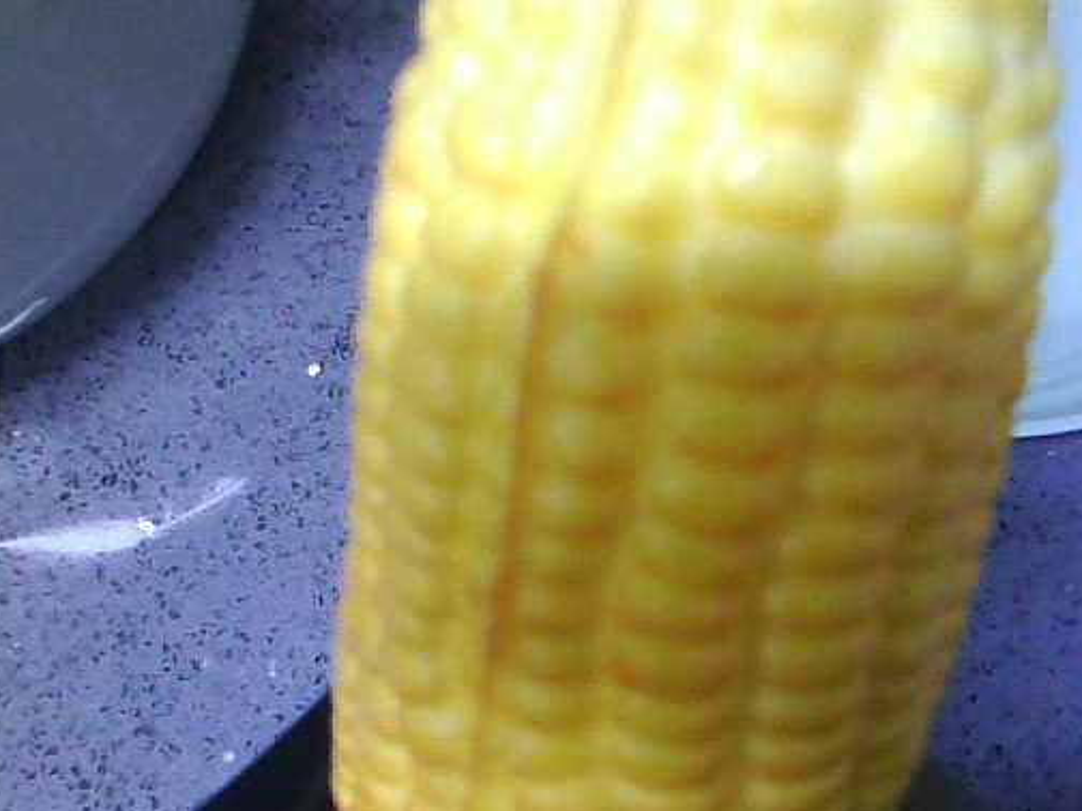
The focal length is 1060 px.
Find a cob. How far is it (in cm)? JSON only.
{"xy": [713, 252], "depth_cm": 6.1}
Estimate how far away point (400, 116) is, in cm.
6.7
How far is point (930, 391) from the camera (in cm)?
6.6
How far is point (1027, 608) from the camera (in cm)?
23.8
